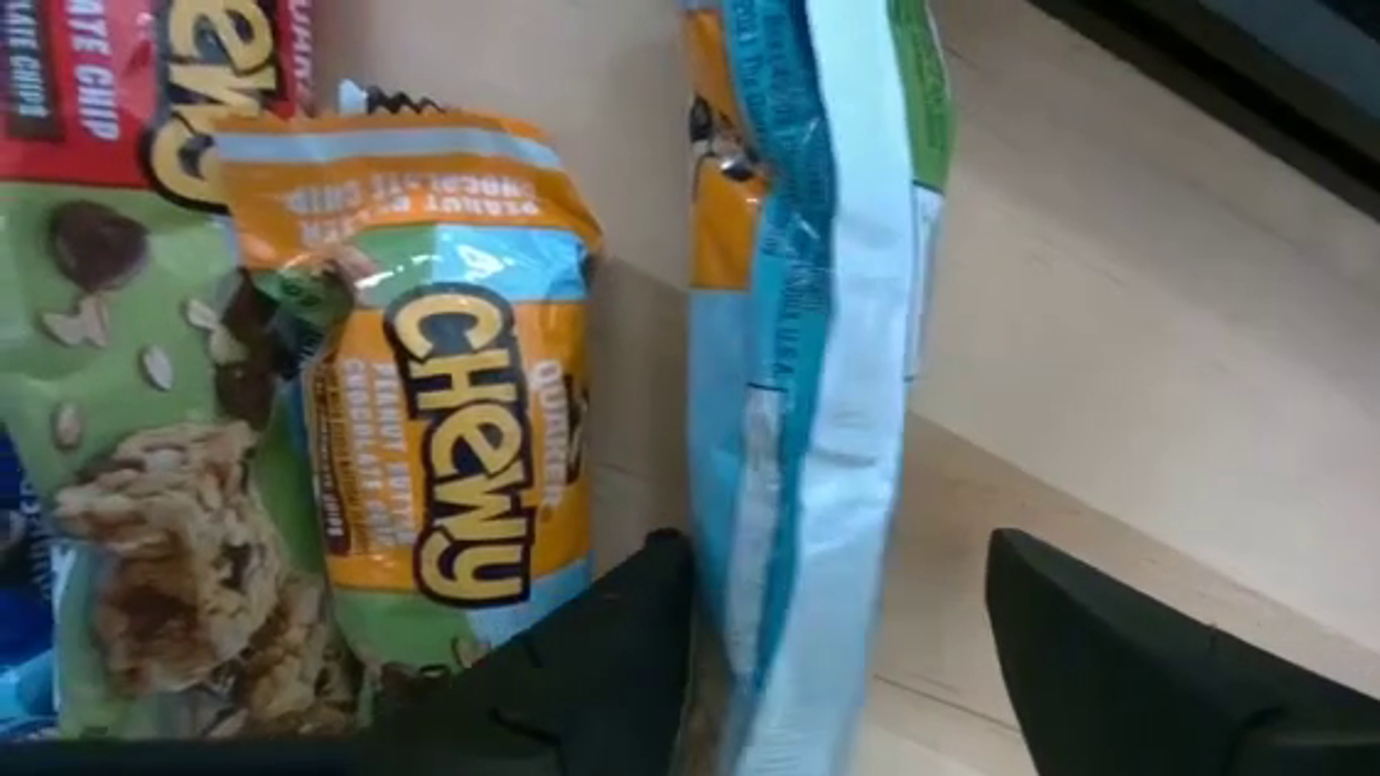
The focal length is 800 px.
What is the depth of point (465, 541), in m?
0.09
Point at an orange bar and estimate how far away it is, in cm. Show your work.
Position in the image: (455, 406)
Edge pixels: (304, 406), (582, 331)
Span in the image = √((582 - 304)² + (406 - 331)²) = 288 px
Physical span ≈ 3.0 cm
Distance from the camera = focal length · physical span / span in the image = 800 · 3.0 / 288 = 8.3 cm
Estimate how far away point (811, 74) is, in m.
0.07
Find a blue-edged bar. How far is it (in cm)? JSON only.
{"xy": [801, 369], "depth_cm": 7.8}
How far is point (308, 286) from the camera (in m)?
0.08
